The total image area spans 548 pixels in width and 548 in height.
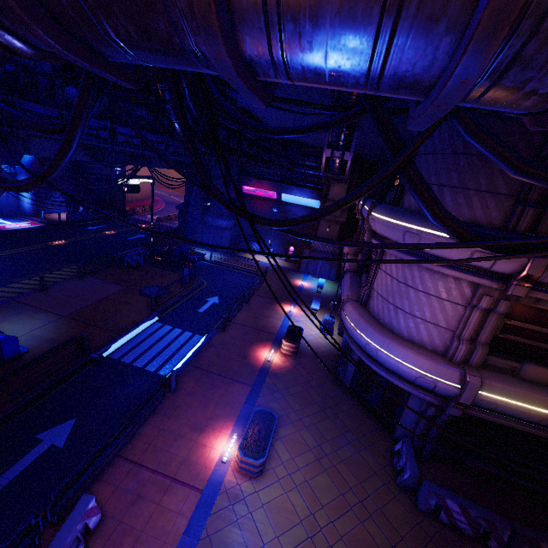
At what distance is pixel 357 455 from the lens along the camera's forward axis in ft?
35.8

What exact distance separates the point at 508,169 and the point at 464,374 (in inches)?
340

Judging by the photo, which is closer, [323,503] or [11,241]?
[323,503]

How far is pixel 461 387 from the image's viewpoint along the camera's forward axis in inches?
363

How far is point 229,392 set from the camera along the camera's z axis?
501 inches

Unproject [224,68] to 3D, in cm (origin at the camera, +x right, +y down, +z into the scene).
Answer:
(-35, -147, 195)

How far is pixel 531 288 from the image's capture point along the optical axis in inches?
322

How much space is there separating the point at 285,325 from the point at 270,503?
11134mm

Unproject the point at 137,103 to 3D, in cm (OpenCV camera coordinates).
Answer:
(-660, -826, 1325)

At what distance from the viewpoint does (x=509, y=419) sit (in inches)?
376

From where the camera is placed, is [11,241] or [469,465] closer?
[469,465]

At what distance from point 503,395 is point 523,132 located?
8105 millimetres

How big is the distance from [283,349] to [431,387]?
8.17 meters

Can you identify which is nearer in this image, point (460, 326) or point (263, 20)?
point (263, 20)

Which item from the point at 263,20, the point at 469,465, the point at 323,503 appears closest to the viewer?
the point at 263,20

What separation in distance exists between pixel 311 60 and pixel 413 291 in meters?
9.97

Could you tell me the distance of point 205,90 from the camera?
3418 millimetres

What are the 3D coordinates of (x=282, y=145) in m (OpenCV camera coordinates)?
(0.78, -11.11, 23.78)

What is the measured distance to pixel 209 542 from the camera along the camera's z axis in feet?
24.9

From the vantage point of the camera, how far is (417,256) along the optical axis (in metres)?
9.58

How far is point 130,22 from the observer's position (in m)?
2.07

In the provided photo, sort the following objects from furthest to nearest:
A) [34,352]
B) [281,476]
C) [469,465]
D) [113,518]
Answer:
1. [34,352]
2. [469,465]
3. [281,476]
4. [113,518]

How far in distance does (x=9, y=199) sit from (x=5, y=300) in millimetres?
23743
